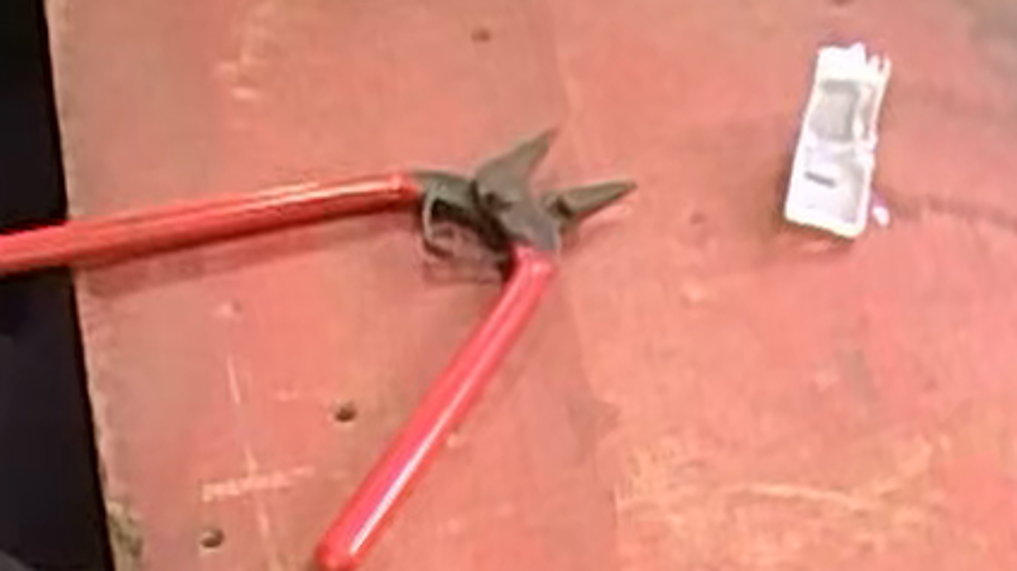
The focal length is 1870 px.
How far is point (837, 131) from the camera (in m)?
0.469
